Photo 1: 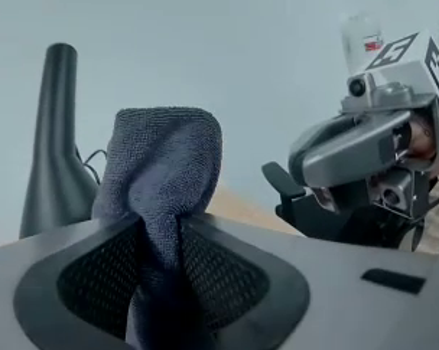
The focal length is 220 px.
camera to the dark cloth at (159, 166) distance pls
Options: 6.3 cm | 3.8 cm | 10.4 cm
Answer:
10.4 cm
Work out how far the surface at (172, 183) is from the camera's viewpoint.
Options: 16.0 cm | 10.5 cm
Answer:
10.5 cm
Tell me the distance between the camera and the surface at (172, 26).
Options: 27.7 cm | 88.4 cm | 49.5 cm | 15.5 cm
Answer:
88.4 cm
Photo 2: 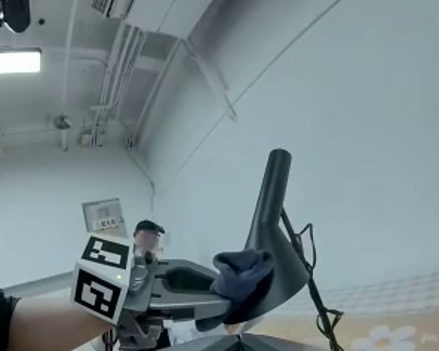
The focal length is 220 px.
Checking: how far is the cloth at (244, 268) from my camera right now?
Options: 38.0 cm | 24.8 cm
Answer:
24.8 cm
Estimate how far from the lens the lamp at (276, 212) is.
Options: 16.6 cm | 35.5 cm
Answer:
35.5 cm
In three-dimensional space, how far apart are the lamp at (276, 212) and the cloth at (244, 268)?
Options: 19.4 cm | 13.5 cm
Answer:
13.5 cm
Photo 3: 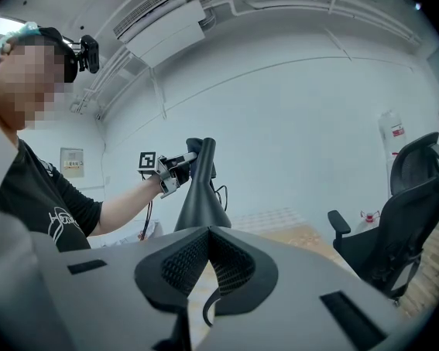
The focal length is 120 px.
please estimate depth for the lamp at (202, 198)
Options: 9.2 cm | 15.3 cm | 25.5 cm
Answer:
25.5 cm
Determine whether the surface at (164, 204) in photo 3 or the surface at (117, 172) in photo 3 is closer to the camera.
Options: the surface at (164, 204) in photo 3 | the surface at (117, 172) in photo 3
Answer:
the surface at (164, 204) in photo 3
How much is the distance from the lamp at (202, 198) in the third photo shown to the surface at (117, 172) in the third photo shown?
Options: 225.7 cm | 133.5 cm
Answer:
225.7 cm
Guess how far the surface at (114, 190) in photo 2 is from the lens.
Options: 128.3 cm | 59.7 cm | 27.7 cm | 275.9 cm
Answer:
275.9 cm
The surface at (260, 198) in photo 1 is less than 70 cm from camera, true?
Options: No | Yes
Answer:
No
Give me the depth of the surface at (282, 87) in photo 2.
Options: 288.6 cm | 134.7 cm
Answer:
134.7 cm
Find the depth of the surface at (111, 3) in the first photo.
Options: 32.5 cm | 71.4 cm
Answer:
71.4 cm
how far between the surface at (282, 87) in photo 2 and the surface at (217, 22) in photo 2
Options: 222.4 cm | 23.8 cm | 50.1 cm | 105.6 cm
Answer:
105.6 cm
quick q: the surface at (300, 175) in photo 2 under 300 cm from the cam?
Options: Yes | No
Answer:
Yes
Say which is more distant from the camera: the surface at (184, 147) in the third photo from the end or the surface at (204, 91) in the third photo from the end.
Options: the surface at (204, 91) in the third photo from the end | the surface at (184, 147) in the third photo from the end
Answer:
the surface at (204, 91) in the third photo from the end
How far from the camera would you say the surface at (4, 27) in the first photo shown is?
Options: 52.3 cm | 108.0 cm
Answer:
52.3 cm
